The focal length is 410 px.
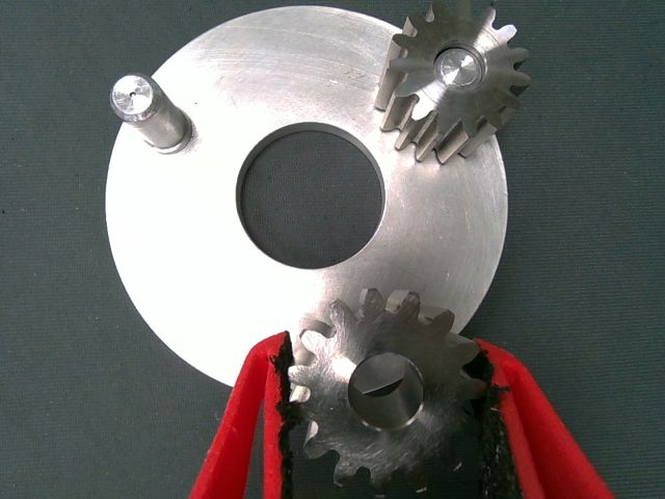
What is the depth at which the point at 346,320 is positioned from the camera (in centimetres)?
8.2

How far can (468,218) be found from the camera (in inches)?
5.31

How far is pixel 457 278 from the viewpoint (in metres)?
0.134

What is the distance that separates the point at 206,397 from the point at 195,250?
49 mm

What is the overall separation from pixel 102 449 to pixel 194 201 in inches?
3.40

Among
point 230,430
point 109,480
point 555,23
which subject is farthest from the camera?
point 555,23

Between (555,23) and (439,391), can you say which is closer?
(439,391)

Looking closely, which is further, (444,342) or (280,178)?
(280,178)

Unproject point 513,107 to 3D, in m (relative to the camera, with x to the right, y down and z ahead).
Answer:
(0.048, -0.040, 0.110)

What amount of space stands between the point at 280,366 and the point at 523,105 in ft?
0.423

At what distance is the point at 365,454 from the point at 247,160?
0.097 metres

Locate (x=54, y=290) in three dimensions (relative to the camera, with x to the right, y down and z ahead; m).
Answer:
(-0.095, 0.012, 0.133)

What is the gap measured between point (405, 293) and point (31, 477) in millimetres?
136

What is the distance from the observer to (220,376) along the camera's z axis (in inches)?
5.04

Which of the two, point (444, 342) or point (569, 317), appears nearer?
point (444, 342)

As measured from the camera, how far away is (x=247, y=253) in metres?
0.130

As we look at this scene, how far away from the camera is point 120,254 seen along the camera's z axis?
12.8 centimetres

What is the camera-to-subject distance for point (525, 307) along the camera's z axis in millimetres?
141

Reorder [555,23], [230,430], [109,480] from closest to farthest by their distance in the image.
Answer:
[230,430] < [109,480] < [555,23]

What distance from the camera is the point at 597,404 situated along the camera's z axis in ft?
0.460

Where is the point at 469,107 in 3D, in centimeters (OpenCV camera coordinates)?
(3.5, -4.0, 10.9)

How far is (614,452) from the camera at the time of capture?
139 mm

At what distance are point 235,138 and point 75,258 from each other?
0.220 ft
